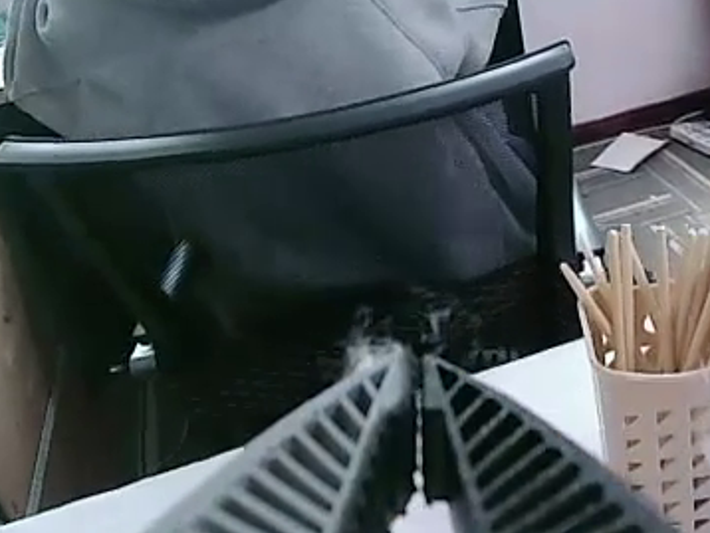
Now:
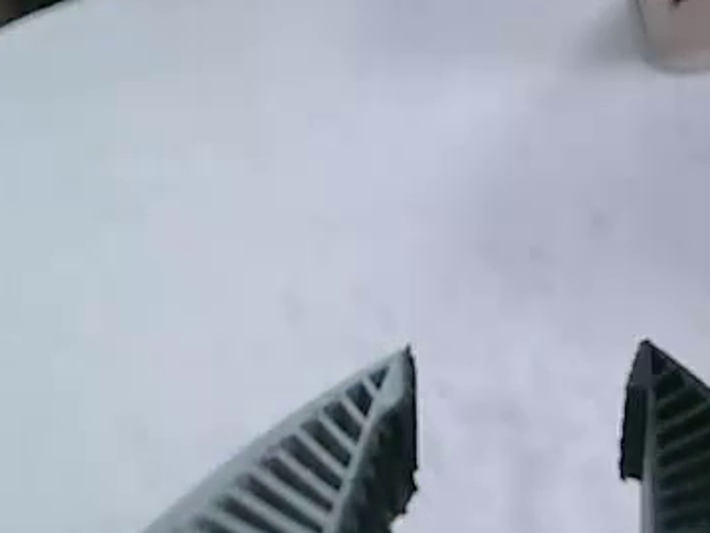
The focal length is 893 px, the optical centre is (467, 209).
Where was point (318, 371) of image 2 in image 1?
out of view
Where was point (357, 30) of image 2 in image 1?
[407, 523]
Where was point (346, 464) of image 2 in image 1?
on the gripper
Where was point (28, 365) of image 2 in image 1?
out of view
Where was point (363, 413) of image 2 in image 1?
on the gripper
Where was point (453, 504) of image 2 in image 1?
out of view
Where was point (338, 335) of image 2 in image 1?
out of view
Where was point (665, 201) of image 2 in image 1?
out of view
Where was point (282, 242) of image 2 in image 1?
out of view
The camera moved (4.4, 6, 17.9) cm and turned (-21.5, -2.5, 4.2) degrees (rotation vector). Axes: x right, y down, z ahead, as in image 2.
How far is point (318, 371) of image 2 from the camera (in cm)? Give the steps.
In image 1: out of view, so can't triangulate
Depth ≈ 29.4 cm
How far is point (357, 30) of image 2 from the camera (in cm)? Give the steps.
In image 1: (407, 523)
Lens distortion: small
Corrected for the turn = (407, 523) rotated by (21.5, 2.5, -4.2) degrees = (459, 178)
Shift in y = 178 - 30 = 148 px
Pixels from centre = 178 - 209 = -31 px
Depth = (focal length · move down - pixels from centre · move ahead) / shift = (893 · 6 - (-31) · 17.9) / 148 = (5358 - (-554.9)) / 148 = 5912.9 / 148 = 40.0 cm
